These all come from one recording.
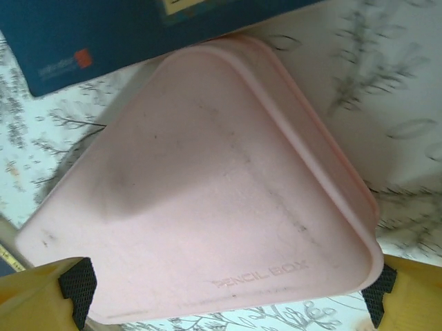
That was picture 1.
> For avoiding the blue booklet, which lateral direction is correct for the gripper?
right
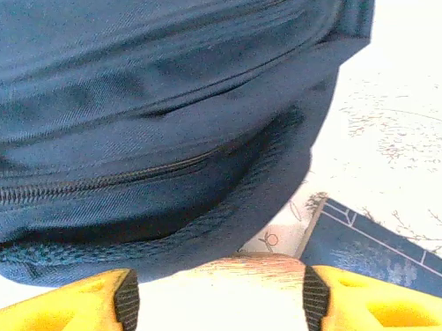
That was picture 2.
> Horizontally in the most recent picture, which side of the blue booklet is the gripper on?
left
